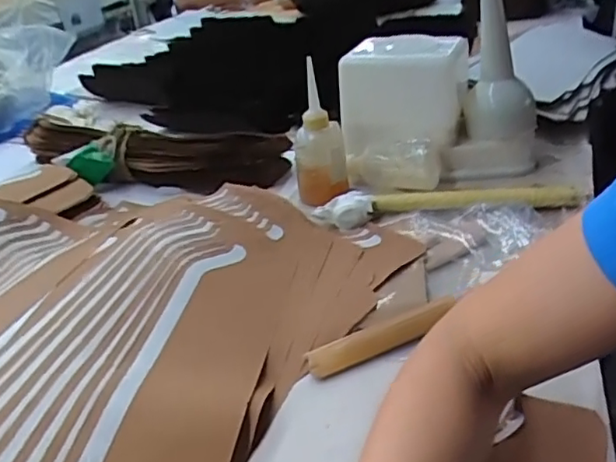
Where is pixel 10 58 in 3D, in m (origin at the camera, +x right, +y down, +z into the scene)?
(-0.639, -0.370, 1.299)

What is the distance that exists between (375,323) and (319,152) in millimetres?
277

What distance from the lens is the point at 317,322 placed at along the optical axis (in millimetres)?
551

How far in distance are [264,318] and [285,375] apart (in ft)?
0.20

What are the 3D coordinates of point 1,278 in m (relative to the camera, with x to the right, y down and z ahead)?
(-0.344, 0.054, 0.679)

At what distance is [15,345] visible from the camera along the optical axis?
0.49 m

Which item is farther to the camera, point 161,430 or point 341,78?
point 341,78

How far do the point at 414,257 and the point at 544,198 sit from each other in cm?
19.1

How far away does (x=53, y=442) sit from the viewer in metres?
0.42

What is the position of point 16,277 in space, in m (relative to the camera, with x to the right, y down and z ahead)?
(-0.329, 0.052, 0.682)

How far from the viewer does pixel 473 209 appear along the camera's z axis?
2.308 feet

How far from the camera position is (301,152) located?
734 millimetres

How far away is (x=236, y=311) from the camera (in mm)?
547

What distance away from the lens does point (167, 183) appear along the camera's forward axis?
83.3 cm

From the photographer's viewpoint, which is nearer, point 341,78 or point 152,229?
point 152,229

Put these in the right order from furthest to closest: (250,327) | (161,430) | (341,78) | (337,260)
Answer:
(341,78)
(337,260)
(250,327)
(161,430)

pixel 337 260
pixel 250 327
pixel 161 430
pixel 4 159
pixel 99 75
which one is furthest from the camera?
pixel 99 75

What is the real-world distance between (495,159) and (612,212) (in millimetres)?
508

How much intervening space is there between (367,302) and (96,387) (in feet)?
0.82

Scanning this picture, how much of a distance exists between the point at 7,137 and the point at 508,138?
33.11 inches

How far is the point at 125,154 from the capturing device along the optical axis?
847 mm

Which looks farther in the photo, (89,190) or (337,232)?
(89,190)

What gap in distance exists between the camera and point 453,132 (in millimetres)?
811
